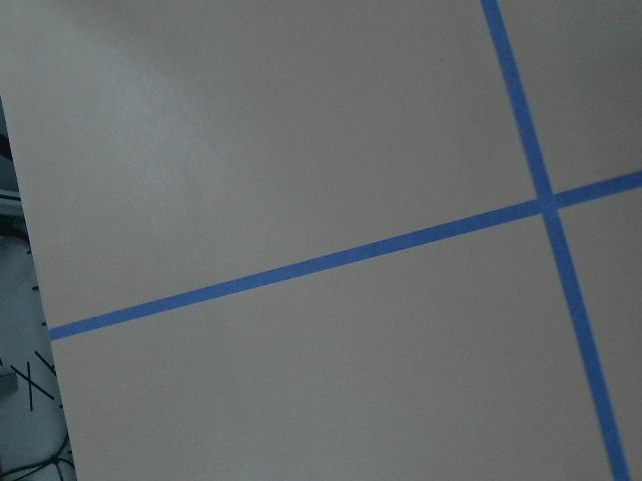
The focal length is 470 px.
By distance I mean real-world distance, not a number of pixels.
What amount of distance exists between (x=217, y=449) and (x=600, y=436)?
0.886 ft

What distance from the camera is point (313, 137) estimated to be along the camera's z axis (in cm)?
34.8

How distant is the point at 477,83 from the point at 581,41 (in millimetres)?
70

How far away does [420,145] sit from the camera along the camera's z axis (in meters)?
0.330

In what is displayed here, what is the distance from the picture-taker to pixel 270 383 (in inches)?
13.84

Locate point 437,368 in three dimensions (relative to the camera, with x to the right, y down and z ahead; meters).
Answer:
(0.081, 0.087, 0.325)

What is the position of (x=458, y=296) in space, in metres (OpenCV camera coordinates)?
(0.095, 0.037, 0.323)

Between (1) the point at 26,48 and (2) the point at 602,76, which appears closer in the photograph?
(2) the point at 602,76

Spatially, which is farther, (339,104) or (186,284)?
(186,284)

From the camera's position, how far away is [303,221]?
348 millimetres

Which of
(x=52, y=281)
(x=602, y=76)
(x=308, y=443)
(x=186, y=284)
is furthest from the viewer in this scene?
(x=52, y=281)

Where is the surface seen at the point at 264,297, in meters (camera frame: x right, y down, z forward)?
(-0.043, 0.041, 0.354)

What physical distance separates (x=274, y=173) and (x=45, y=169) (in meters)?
0.207

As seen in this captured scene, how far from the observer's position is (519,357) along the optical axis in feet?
1.027

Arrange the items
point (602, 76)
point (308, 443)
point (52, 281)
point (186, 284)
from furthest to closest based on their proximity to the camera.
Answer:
1. point (52, 281)
2. point (186, 284)
3. point (308, 443)
4. point (602, 76)

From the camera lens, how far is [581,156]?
307 millimetres

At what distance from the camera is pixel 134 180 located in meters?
0.381

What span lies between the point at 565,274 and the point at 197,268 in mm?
265

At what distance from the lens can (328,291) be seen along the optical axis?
0.343 meters

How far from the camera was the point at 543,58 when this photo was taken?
314 millimetres

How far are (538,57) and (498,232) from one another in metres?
0.121

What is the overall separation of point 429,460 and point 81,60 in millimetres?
420

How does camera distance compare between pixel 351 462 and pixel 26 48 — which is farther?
pixel 26 48
